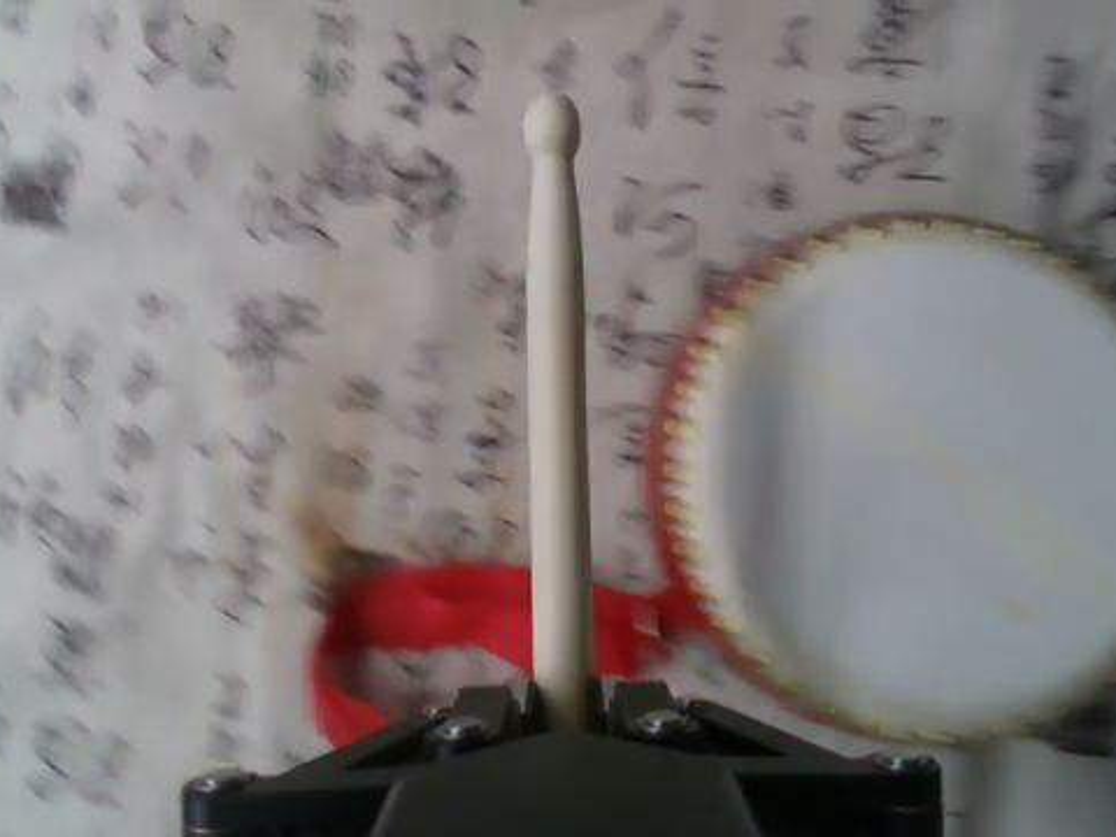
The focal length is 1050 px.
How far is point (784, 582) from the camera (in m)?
0.324
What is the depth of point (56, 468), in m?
0.458
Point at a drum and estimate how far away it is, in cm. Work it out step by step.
Location: (924, 452)
Edge pixels: (860, 730), (981, 223)
Size in the image = √((981 − 860)² + (730 − 223)²) = 521 px
Real size ≈ 16.3 cm
Distance = focal length × real size ÷ size in the image = 1050 × 16.3 ÷ 521 = 32.9 cm
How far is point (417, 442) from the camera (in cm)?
45.0
